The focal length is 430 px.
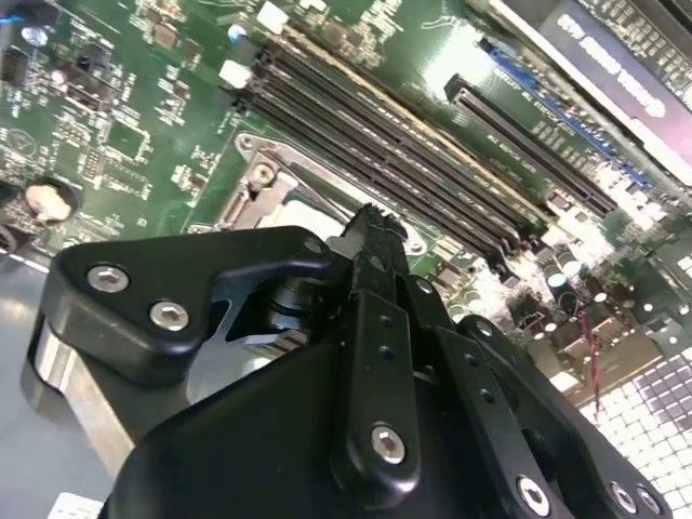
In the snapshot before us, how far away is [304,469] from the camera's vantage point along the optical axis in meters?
0.061

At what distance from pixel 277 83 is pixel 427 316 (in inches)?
4.34

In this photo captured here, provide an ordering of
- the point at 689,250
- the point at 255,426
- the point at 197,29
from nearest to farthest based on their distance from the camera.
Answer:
the point at 255,426
the point at 197,29
the point at 689,250

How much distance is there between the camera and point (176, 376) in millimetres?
71

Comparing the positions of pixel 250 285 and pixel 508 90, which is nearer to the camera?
pixel 250 285

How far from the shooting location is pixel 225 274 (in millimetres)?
87

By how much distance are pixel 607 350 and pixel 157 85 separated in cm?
25.0

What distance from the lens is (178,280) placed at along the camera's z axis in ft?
0.259

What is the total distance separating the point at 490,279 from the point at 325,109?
12.0 cm

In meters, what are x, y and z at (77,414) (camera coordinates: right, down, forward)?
(-0.044, 0.026, 0.071)

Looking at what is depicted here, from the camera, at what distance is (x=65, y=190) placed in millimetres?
201

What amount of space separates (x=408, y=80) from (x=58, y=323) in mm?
145

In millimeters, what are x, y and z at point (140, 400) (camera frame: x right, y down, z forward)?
(-32, 22, 67)

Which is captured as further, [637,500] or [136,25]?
[136,25]

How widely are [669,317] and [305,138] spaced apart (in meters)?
0.187

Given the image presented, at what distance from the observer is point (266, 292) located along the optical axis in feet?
0.345

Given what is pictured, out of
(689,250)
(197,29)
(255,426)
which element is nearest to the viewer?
(255,426)

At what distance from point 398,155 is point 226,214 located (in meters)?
0.083

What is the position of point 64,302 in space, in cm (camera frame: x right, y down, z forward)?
(-4.3, 0.7, 6.6)

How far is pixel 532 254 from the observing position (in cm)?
19.6

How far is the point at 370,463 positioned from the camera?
59 millimetres

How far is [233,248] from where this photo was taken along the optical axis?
94mm

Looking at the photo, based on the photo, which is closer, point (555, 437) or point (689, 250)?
point (555, 437)
